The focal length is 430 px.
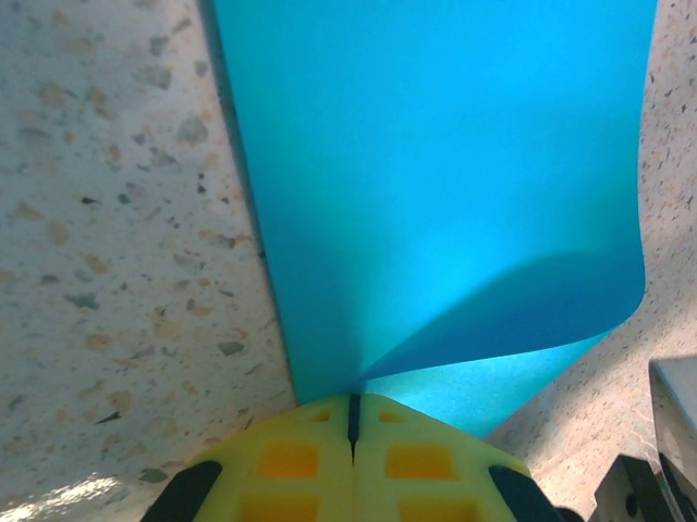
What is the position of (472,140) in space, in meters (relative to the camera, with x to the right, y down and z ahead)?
(0.023, -0.023, 0.080)

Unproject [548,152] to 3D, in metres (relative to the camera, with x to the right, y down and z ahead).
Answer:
(0.045, -0.024, 0.094)

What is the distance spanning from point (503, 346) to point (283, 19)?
95 mm

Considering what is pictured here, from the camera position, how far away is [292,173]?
62 mm

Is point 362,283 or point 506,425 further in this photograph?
point 506,425

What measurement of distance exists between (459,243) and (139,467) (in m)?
0.072

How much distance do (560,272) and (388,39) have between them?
0.086 metres

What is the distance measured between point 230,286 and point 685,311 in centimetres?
24.8

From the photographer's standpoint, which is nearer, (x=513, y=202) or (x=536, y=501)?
(x=536, y=501)

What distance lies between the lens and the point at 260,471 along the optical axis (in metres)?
0.064

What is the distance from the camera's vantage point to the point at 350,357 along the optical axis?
8.5 cm

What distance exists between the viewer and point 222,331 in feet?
0.222

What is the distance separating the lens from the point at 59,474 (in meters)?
0.063

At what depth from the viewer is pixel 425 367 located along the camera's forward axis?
0.099 m

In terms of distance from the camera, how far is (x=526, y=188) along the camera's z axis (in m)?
0.095

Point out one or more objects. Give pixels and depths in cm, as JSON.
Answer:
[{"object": "sheet", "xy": [436, 163], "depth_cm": 7.7}]

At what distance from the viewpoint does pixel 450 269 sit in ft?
0.298
